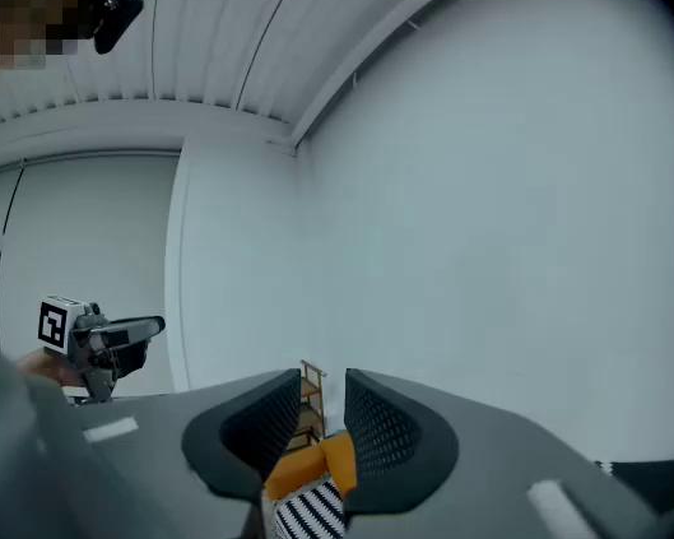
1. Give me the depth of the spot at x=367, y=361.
Around 108 cm
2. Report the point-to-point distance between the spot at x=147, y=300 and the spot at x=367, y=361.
Around 156 cm
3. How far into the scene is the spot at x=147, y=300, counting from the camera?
Around 99 cm
